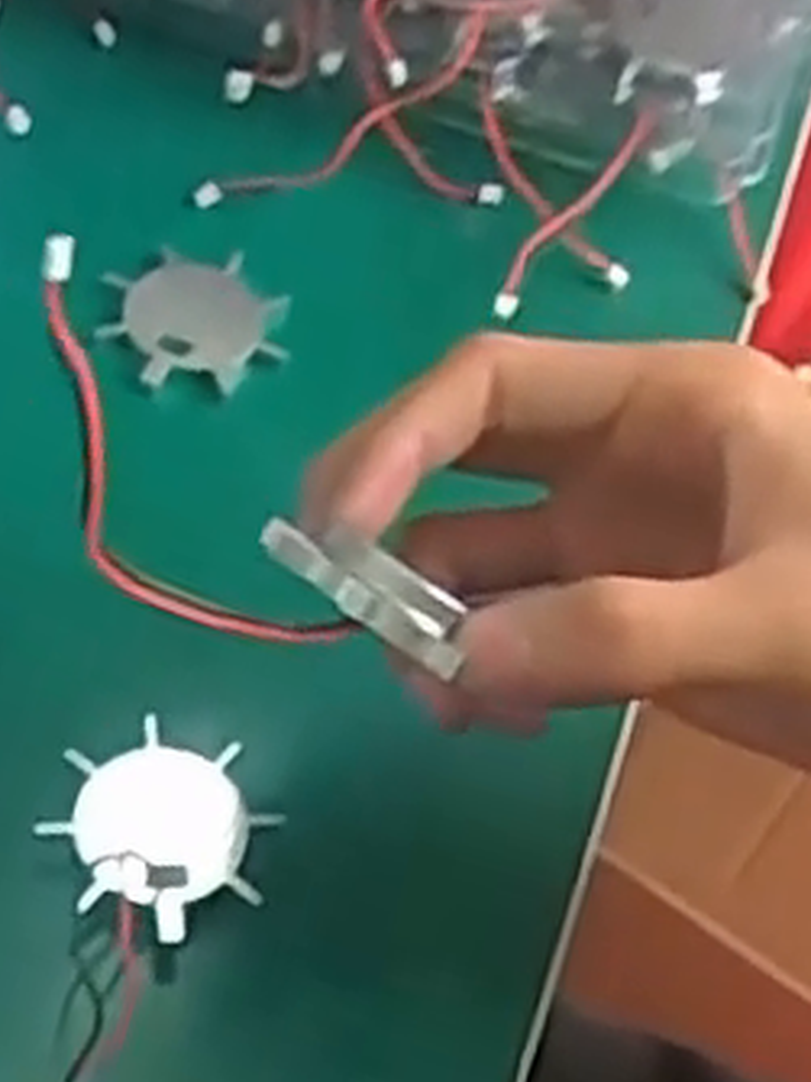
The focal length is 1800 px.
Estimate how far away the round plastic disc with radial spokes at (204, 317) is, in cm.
42.3
